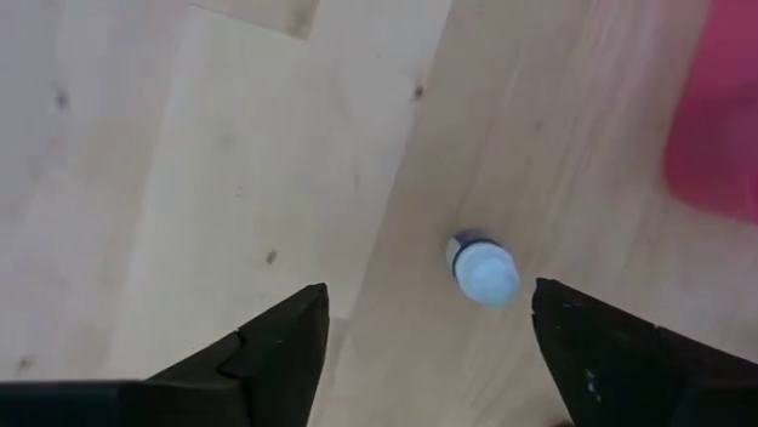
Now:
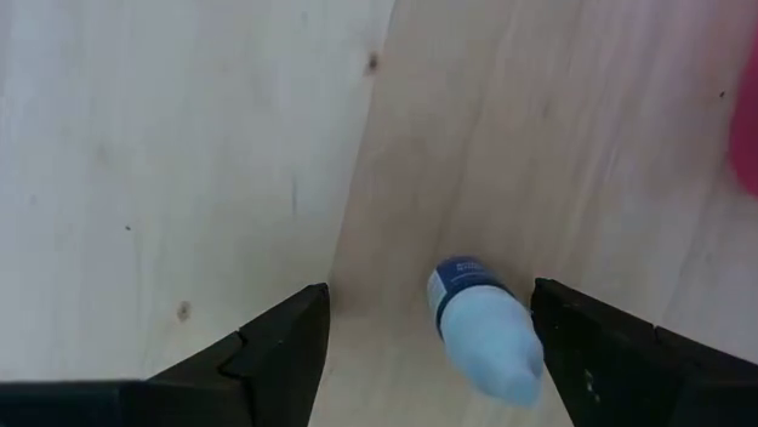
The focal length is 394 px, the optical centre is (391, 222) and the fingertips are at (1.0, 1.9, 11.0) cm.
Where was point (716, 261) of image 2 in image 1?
[653, 247]
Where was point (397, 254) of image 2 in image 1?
[425, 224]
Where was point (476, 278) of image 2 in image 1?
[480, 239]
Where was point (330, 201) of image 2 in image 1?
[380, 186]
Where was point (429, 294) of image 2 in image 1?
[447, 252]
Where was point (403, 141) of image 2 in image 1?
[436, 144]
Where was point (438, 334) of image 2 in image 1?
[453, 277]
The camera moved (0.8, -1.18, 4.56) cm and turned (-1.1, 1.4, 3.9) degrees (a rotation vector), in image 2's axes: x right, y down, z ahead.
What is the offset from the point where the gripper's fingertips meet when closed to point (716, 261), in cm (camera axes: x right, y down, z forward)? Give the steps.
Match in image 1: (653, 247)
Lens distortion: small
Without the rotation = (653, 247) rotated by (1.1, -1.4, -3.9) degrees = (640, 222)
Disparity in x = 640 - 716 = -76 px
Pixels from centre = 640 - 391 = 249 px
Depth = (focal length × move right - pixels from centre × move ahead) / disparity = (394 × 0.8 - 249 × 4.56) / (-76) = (315.2 - 1135.44) / (-76) = -820.24 / (-76) = 10.8 cm
Right of the camera = (x - centre x) × depth / focal length = (716 - 391) × 10.8 / 394 = 8.9 cm
Down from the camera = (y - centre y) × depth / focal length = (261 - 222) × 10.8 / 394 = 1.1 cm
Offset = (right, down, depth) - fingertips = (8.9, 1.1, 10.8) - (1.0, 1.9, 11.0) = (7.9, -0.8, -0.2) cm
Between the fingers? no
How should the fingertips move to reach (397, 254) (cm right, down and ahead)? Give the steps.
Match in image 1: (425, 224)
Lens distortion: small
Without the rotation = (425, 224) rotated by (1.1, -1.4, -3.9) degrees = (415, 214)
Disparity in y = 214 - 254 = -40 px
Pixels from centre = 214 - 222 = -8 px
Depth = (focal length × move down - pixels from centre × move ahead) / disparity = (394 × (-1.18) - (-8) × 4.56) / (-40) = (-464.92 - (-36.48)) / (-40) = -428.44 / (-40) = 10.7 cm
Right of the camera = (x - centre x) × depth / focal length = (397 - 391) × 10.7 / 394 = 0.2 cm
Down from the camera = (y - centre y) × depth / focal length = (254 - 222) × 10.7 / 394 = 0.9 cm
Offset = (right, down, depth) - fingertips = (0.2, 0.9, 10.7) - (1.0, 1.9, 11.0) = (-0.8, -1.0, -0.3) cm
Between the fingers? maybe
